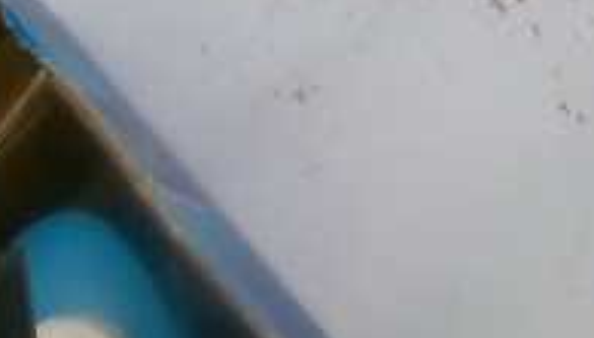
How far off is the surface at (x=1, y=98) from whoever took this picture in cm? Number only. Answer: 36
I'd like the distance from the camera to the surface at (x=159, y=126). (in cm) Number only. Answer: 37
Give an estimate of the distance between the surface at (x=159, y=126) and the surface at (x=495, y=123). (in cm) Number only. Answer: 18
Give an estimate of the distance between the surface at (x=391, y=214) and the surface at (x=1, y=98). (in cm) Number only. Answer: 22
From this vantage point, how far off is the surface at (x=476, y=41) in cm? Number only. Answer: 38
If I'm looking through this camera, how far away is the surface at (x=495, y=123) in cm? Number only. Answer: 37
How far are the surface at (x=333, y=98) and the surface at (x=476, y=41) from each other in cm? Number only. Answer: 8
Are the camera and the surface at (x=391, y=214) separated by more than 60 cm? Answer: No
